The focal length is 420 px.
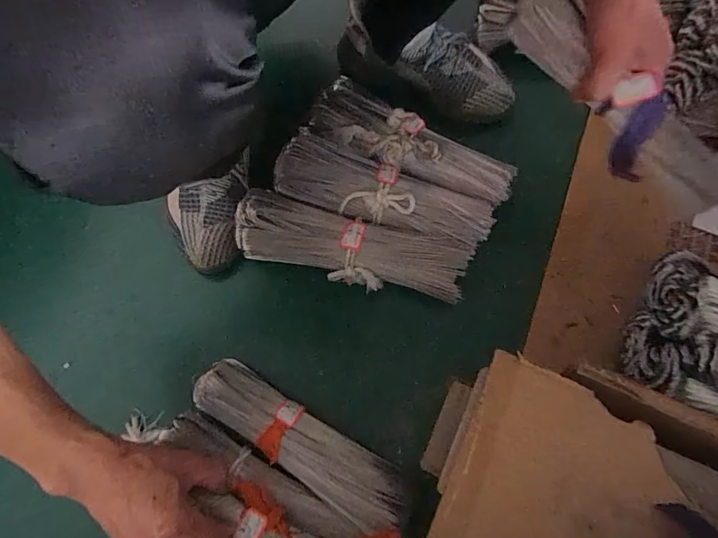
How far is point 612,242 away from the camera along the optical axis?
518 millimetres

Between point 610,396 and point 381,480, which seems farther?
point 381,480

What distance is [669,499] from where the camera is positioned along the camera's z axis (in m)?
0.28

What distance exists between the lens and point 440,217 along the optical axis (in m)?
0.50

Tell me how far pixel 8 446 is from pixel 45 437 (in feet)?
0.09

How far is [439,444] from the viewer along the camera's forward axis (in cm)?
44.8

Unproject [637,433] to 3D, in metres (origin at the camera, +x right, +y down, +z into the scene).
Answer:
(0.206, 0.121, 0.302)

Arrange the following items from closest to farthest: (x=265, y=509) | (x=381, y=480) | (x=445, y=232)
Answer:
(x=265, y=509) < (x=381, y=480) < (x=445, y=232)

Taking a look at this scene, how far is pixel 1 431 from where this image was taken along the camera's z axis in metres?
0.32

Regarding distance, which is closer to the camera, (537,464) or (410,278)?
(537,464)

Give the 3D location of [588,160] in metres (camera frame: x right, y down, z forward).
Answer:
(0.305, -0.145, 0.547)

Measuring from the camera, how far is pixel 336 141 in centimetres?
51.8

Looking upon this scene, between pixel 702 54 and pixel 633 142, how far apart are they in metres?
0.25

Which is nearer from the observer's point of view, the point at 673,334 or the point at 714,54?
the point at 673,334

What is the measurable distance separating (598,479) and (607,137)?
42.8 centimetres

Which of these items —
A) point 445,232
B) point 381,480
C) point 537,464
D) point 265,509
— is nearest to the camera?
point 537,464

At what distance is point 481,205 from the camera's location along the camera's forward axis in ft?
1.62

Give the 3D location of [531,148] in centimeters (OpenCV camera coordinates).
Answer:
(24.4, -16.9, 58.1)

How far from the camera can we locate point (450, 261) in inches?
19.15

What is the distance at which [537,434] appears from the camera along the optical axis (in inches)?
11.89

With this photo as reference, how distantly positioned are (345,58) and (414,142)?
0.20 meters

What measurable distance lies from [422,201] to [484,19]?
0.31 metres

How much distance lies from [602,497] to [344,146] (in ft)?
1.41
